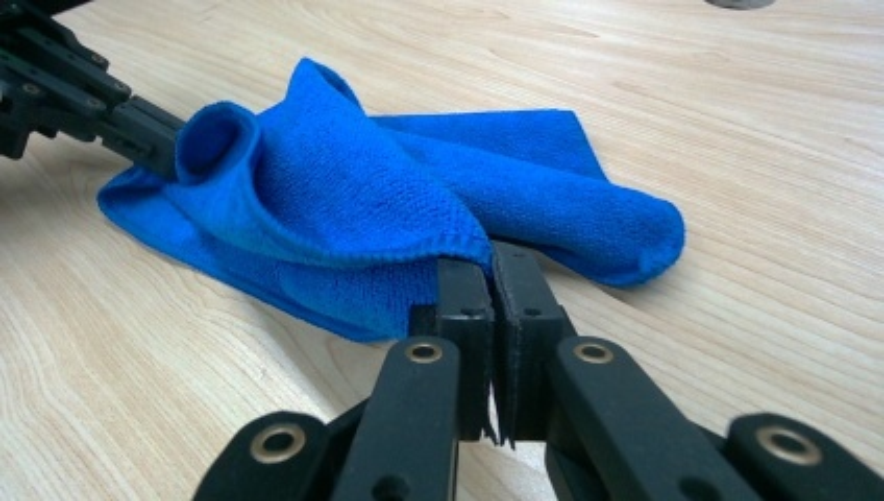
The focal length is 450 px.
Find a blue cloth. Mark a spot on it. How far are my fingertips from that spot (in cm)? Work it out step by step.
Where the fingertips would meet: pixel (477, 276), depth: about 11.2 cm
Blue cloth: pixel (480, 172), depth: about 18.1 cm
Ahead = object depth - fingertip depth = 18.1 - 11.2 = 6.9 cm
Right of the fingertips: about 0.7 cm
Down from the fingertips: about -3.7 cm
Distance = sqrt(ahead^2 + right^2 + down^2) = sqrt(6.9^2 + 0.7^2 + (-3.7)^2) = 7.9 cm
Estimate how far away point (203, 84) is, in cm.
32.5
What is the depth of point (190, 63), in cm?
35.2
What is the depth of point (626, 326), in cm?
16.7
